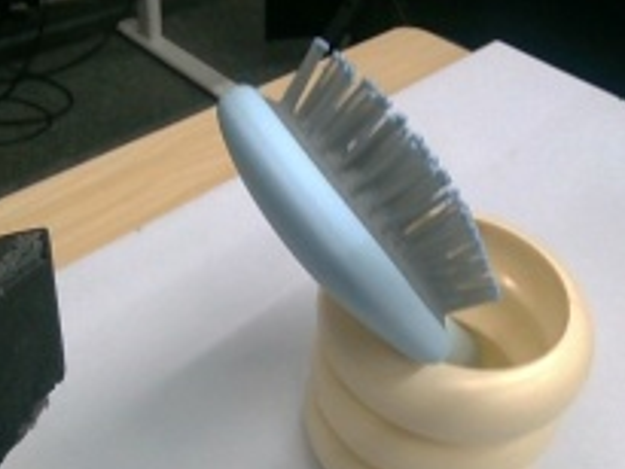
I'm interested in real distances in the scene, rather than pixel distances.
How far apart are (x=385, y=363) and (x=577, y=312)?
0.244 feet

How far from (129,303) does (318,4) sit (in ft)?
4.731

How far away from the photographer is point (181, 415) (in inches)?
11.92

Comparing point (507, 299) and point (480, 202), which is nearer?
point (507, 299)

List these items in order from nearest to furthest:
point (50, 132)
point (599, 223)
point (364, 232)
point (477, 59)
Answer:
point (364, 232)
point (599, 223)
point (477, 59)
point (50, 132)

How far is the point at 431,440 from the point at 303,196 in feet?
0.430

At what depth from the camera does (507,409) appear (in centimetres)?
21.5

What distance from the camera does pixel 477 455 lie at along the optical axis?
0.233 m

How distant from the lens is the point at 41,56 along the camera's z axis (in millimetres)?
1785

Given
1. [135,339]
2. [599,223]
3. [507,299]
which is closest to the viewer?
[507,299]

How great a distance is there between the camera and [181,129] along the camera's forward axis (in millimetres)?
497

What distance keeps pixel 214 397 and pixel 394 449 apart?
104 millimetres

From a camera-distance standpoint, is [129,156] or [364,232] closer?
[364,232]

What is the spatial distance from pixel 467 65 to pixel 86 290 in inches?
14.89

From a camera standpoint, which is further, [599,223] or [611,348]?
[599,223]

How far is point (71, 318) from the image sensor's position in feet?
1.103

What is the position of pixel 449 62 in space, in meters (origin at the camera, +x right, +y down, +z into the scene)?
(0.127, -0.160, 0.606)

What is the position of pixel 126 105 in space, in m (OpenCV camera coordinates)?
(-0.468, -0.328, 1.666)

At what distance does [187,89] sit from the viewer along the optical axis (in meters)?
1.742

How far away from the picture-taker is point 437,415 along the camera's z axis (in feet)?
0.714

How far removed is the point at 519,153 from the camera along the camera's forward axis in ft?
1.572

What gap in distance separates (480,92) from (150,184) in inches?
10.79

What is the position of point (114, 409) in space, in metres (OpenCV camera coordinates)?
(-0.089, 0.079, 0.301)
